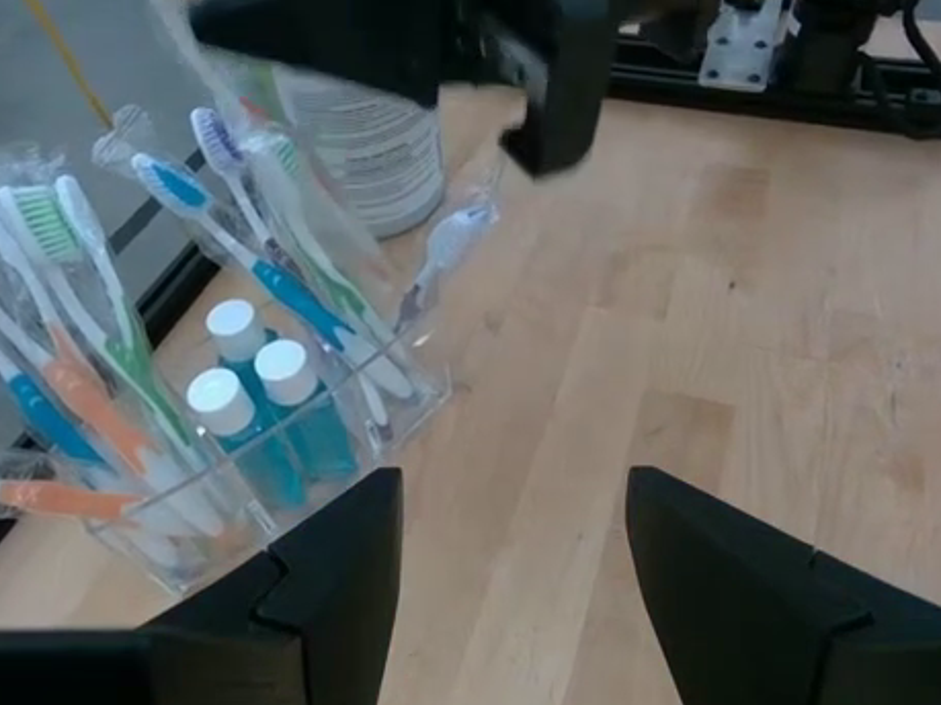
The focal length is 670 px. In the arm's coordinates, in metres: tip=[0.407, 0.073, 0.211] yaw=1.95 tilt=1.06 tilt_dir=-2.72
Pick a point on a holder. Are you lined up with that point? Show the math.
Holder: at (281, 441)
Spot straight below the gripper: below the picture
Offset right in the picture ≈ -0.096 m
Offset up in the picture ≈ 0.115 m
Picture right, in the arm's axes = (cos(yaw), sin(yaw)) = (cos(1.95), sin(1.95)) = (-0.370, 0.929)
Picture up, in the arm's axes = (-sin(yaw), cos(yaw)) = (-0.929, -0.370)
Move = offset right · picture right + offset up · picture up = -0.096 · (-0.370, 0.929) + 0.115 · (-0.929, -0.370) = (-0.071, -0.132) m
Goal = tip + move = (0.407, 0.073) + (-0.071, -0.132) = (0.336, -0.059) m
Length of the move = √((-0.071)² + (-0.132)²) = 0.150 m
Lined up (within 0.02 m)? 0.150 ≥ 0.02, so no
